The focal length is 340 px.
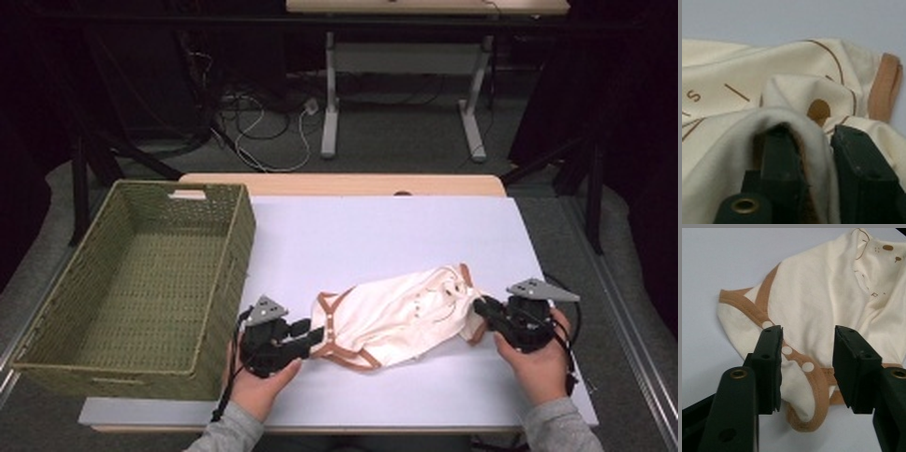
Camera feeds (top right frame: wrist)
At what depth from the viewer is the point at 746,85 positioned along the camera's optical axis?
0.185 m

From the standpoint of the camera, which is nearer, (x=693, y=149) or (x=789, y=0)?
(x=693, y=149)

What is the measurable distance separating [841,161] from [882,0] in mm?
212

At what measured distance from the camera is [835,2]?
269 mm

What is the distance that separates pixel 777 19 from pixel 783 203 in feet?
0.683

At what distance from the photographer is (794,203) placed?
72mm

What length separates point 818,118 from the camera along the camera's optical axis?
0.171 m

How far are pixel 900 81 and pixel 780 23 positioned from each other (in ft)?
0.329

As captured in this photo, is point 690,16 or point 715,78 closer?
point 715,78

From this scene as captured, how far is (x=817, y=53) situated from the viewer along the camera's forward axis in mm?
193

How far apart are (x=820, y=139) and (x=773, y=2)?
0.202 meters

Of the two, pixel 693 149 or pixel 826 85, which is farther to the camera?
pixel 826 85

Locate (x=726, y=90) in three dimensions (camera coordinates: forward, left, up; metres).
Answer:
(0.185, 0.037, 0.012)

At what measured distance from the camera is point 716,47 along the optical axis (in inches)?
8.50

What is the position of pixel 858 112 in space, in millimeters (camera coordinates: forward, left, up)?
(186, -35, 0)

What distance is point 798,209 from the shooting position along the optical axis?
7.2cm

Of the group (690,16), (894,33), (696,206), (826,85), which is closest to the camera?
(696,206)

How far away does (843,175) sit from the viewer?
0.086 meters

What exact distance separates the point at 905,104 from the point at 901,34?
0.064 m

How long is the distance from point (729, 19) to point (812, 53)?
100mm

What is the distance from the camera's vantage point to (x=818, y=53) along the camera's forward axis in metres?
0.193

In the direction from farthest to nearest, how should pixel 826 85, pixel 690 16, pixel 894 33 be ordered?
1. pixel 690 16
2. pixel 894 33
3. pixel 826 85

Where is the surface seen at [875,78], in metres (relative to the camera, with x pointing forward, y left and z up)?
(0.206, -0.049, 0.020)
